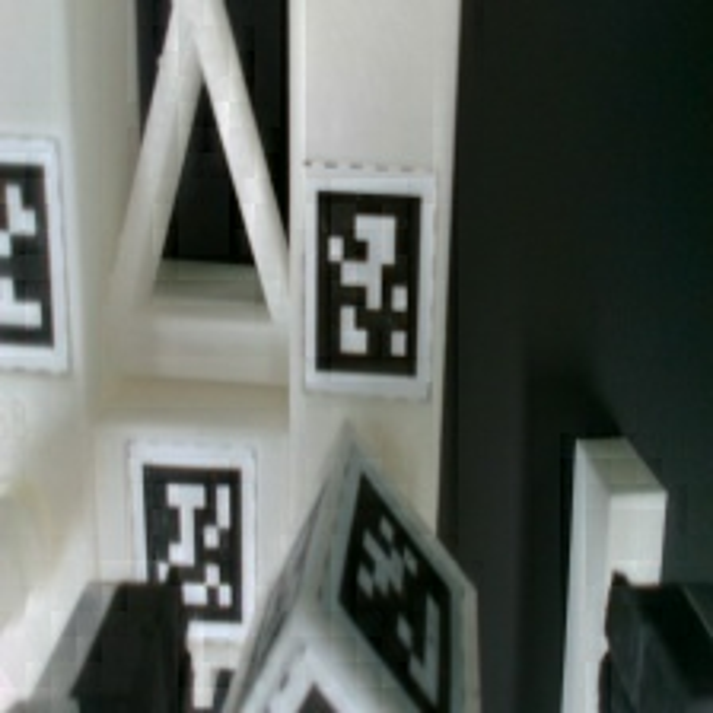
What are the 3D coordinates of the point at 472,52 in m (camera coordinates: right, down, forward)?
(0.041, -0.062, 0.185)

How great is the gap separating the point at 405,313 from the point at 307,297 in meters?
0.019

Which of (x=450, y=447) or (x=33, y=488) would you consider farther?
(x=450, y=447)

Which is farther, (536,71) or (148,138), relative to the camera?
(536,71)

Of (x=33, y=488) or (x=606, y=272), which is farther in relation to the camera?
(x=606, y=272)

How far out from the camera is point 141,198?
0.101m

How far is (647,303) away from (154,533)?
0.184 meters

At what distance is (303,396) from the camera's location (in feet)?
0.322

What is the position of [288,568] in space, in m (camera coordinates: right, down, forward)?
(-0.012, 0.021, 0.085)

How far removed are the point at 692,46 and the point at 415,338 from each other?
0.154 meters

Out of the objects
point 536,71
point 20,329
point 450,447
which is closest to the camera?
point 20,329

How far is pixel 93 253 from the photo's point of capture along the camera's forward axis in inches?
3.91

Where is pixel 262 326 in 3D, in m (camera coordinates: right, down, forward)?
(-0.021, -0.003, 0.105)

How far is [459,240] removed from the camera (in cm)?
19.4

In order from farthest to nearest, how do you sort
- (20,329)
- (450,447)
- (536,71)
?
(450,447) > (536,71) > (20,329)

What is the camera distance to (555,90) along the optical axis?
18.6 centimetres

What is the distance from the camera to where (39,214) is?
0.093 m

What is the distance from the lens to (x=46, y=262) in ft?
0.310

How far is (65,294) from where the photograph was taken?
3.76 inches

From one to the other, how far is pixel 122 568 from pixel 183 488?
0.016 metres

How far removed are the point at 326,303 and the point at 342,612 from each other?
38 millimetres

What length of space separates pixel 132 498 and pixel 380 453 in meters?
0.050

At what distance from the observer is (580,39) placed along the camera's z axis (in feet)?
0.603
